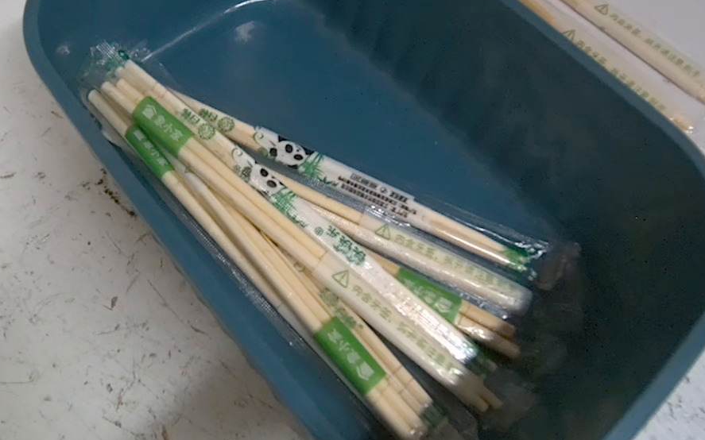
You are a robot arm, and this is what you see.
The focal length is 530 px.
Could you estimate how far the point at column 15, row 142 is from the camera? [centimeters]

roughly 22.3 centimeters

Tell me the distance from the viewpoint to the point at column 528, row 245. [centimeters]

roughly 26.4 centimeters

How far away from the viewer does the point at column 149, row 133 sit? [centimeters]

roughly 23.1 centimeters

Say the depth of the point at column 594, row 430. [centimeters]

roughly 17.2 centimeters

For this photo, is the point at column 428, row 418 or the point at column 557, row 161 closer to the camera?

the point at column 428, row 418

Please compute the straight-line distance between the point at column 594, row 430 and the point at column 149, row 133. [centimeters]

roughly 19.3 centimeters

